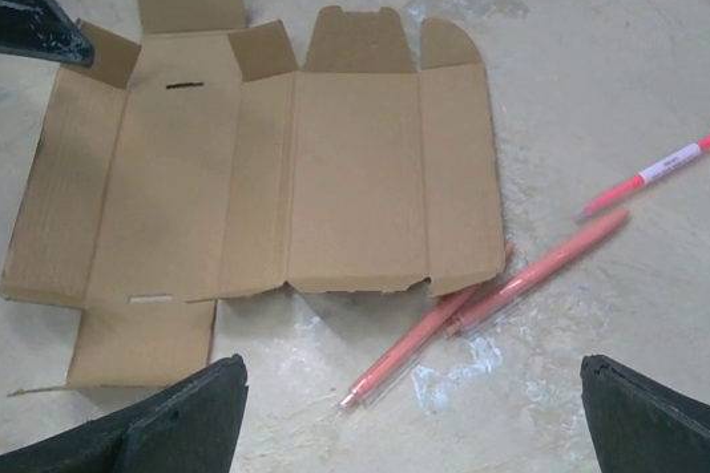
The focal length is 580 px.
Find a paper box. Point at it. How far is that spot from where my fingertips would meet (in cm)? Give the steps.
Where the fingertips would meet: pixel (414, 351), depth ≈ 14.8 cm
Paper box: pixel (243, 173), depth ≈ 41.3 cm
Ahead = object depth − fingertip depth = 41.3 − 14.8 = 26.5 cm
Right of the fingertips ≈ -12.5 cm
Down from the fingertips ≈ -8.0 cm
Straight-line distance = √(ahead² + right² + down²) = √(26.5² + (-12.5)² + (-8.0)²) = 30.4 cm
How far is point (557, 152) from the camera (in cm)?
40.7
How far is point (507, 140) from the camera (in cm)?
41.4
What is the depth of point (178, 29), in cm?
47.2
